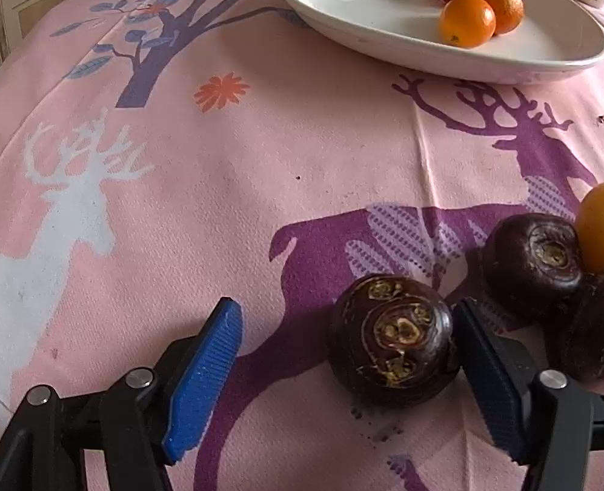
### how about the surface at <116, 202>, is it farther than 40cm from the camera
No.

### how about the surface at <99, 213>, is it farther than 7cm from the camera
Yes.

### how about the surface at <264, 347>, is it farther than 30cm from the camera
No.

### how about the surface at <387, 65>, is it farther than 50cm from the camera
No.

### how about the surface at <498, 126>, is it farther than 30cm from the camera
No.

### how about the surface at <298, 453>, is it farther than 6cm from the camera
Yes.

